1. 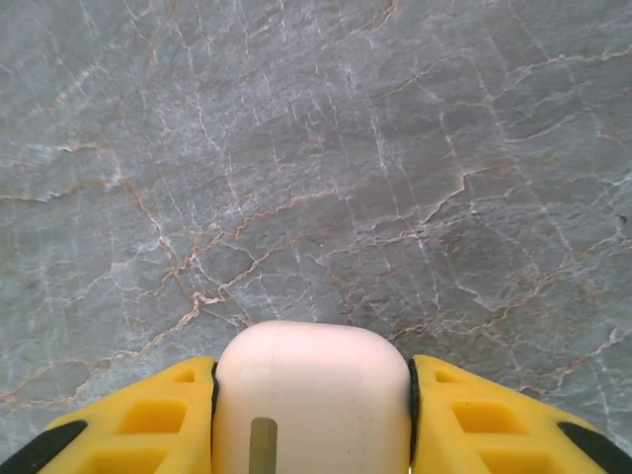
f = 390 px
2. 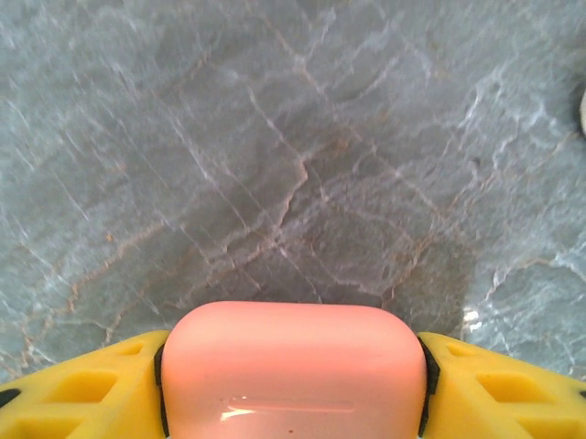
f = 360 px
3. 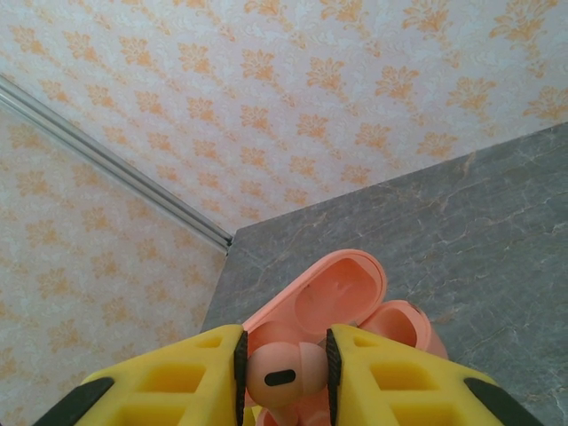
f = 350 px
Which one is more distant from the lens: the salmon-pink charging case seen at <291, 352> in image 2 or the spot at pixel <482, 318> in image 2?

spot at pixel <482, 318> in image 2

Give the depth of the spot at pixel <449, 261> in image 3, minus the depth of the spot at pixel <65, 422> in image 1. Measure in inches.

14.8

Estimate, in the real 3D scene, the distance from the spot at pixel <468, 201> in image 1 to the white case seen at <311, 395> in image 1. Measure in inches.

3.0

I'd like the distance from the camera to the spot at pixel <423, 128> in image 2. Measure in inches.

3.4

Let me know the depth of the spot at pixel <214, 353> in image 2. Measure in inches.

2.9

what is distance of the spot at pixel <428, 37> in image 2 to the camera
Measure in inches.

3.3

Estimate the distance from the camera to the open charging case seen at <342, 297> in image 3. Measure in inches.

4.1

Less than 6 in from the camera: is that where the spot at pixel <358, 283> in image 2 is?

Yes.

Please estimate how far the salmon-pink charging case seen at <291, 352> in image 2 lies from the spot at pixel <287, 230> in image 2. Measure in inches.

1.3

